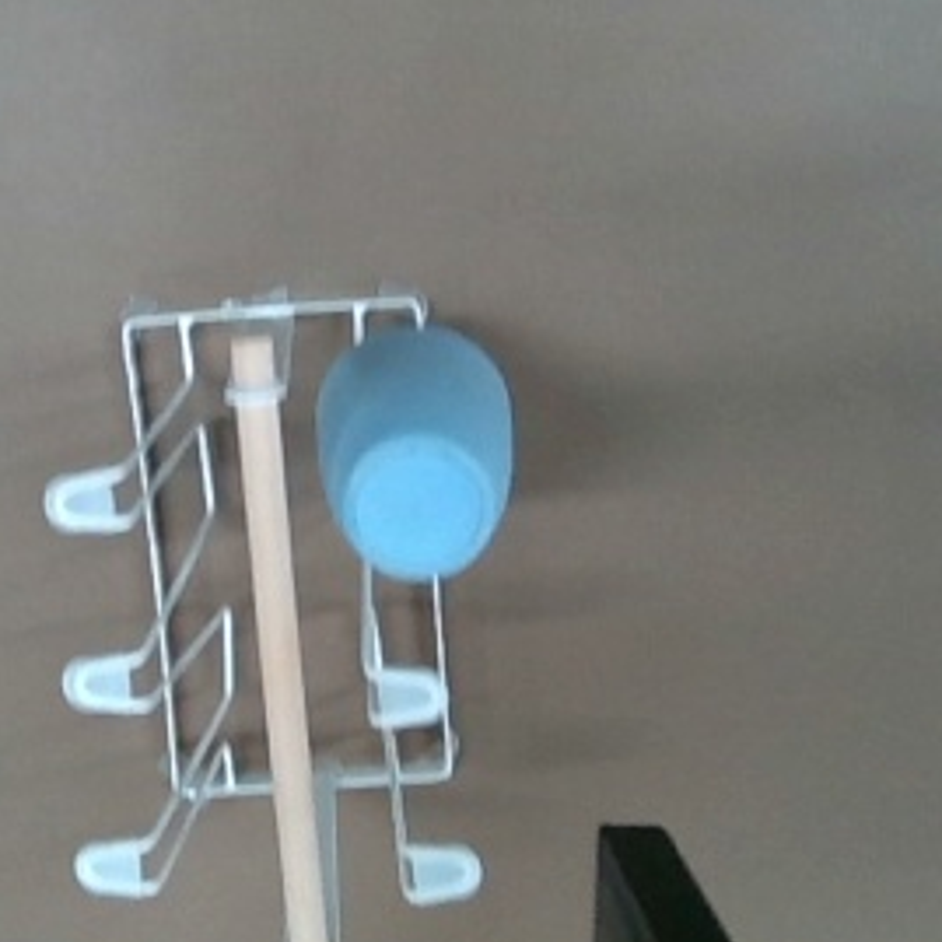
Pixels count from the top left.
the cup at (411, 449) z-depth: 46 cm
the cup at (411, 449) measured width: 7 cm
